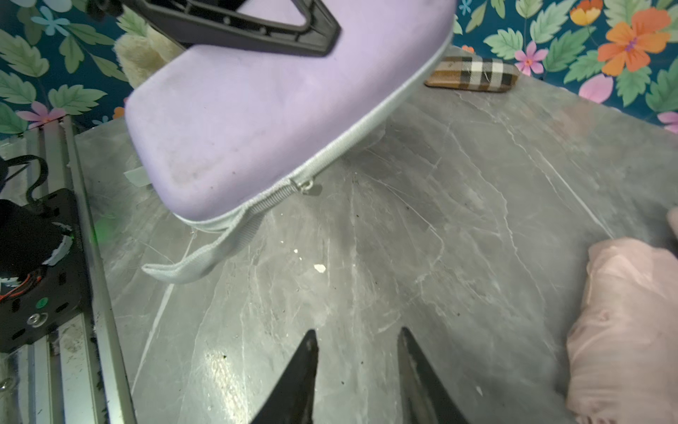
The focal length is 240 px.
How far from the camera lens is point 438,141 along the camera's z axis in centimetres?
36.6

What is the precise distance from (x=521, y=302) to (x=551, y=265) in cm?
5.7

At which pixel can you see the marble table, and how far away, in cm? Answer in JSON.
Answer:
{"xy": [459, 227], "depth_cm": 28.4}

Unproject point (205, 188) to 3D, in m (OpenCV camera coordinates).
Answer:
(-0.066, -0.008, 0.108)

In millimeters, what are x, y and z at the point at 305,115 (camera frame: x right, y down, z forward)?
(-20, -39, 108)

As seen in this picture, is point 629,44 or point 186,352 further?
point 629,44

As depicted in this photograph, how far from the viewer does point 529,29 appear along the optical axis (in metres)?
0.43

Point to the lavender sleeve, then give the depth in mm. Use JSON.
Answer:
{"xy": [256, 110], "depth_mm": 112}

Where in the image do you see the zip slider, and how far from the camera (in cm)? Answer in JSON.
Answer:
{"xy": [306, 184], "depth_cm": 12.1}

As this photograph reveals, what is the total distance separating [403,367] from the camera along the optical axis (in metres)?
0.07

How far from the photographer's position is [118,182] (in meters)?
0.36

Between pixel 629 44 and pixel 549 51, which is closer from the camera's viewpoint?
pixel 629 44

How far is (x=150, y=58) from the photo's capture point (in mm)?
351

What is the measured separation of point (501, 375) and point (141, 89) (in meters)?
0.32

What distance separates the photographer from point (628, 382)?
16.6 centimetres

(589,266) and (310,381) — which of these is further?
(589,266)

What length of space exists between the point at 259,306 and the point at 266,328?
23 millimetres

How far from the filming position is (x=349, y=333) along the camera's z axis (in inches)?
9.06

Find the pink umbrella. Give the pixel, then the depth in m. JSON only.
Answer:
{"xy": [624, 330], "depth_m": 0.183}

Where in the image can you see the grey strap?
[204,257]

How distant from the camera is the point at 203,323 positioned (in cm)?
24.2

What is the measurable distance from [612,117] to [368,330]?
0.50 metres
